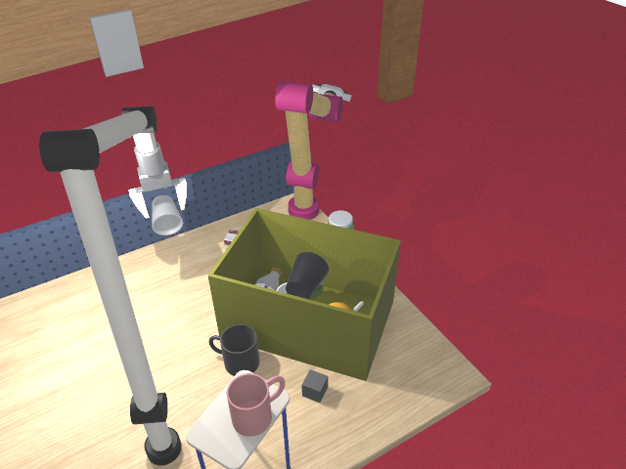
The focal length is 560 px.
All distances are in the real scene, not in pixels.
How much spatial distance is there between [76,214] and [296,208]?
3.246 ft

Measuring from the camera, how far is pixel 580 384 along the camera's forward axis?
207.3 centimetres

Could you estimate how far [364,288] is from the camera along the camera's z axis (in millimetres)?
1477

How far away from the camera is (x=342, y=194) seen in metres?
2.963

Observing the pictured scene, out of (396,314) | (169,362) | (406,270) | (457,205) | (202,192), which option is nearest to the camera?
(169,362)

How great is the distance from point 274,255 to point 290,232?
110mm

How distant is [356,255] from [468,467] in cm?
92.4

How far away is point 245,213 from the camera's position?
1773mm

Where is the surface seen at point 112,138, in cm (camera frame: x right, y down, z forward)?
(-31.2, -15.0, 87.6)

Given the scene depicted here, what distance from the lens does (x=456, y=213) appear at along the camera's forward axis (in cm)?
283.7

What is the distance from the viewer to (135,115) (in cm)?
105.9

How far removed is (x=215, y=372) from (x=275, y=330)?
17.7cm

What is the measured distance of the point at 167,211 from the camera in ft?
4.307

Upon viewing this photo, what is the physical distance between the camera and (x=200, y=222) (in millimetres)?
1800

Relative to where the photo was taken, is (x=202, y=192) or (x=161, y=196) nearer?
(x=161, y=196)

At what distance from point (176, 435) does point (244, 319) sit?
29.1 cm

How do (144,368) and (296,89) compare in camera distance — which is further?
(296,89)

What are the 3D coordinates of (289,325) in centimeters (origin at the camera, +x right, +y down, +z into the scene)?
(-5.4, 20.7, 126.9)

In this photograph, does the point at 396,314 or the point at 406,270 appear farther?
the point at 406,270

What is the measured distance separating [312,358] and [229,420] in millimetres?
393

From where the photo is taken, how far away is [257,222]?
145.0 centimetres

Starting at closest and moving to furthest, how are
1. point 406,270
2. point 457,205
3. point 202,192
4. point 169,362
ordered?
point 169,362
point 202,192
point 406,270
point 457,205

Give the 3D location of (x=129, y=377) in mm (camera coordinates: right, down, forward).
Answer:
(-324, 253, 992)
